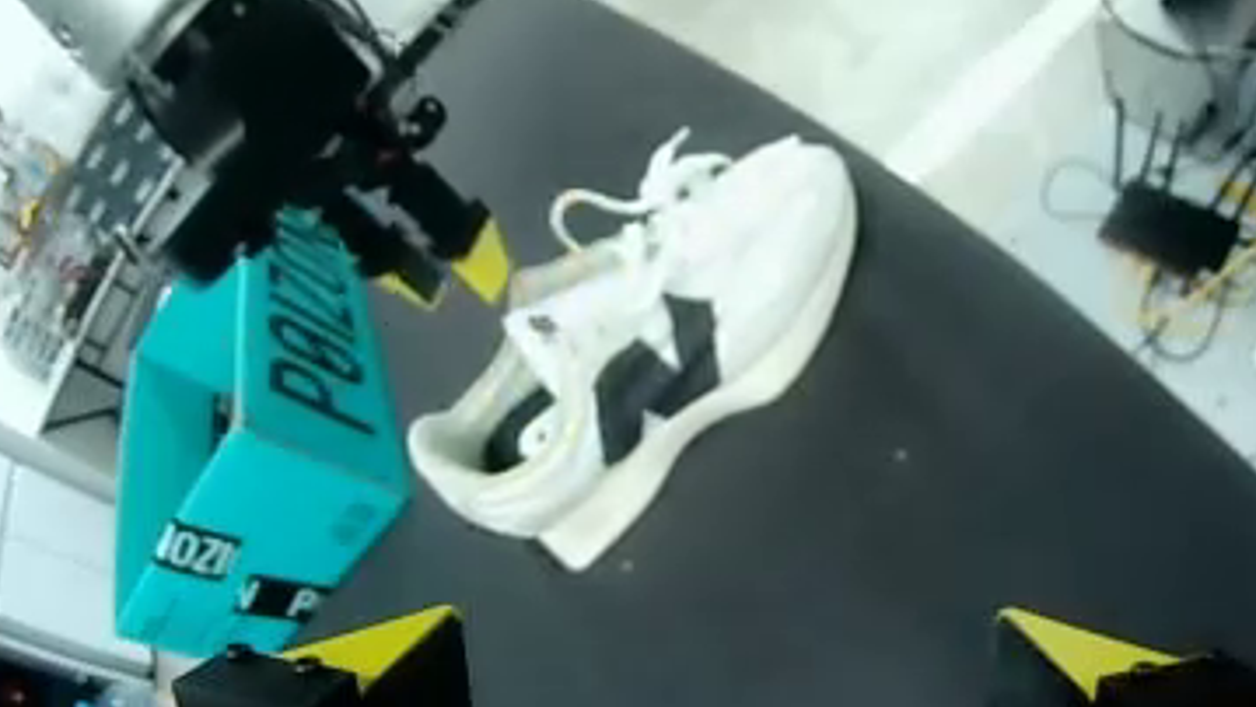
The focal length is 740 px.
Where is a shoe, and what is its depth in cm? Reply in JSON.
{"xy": [673, 323], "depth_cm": 37.3}
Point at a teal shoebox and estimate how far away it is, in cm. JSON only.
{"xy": [260, 453], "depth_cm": 42.0}
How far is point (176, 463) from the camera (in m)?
0.63
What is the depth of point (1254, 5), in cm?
78.6
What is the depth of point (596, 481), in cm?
38.8
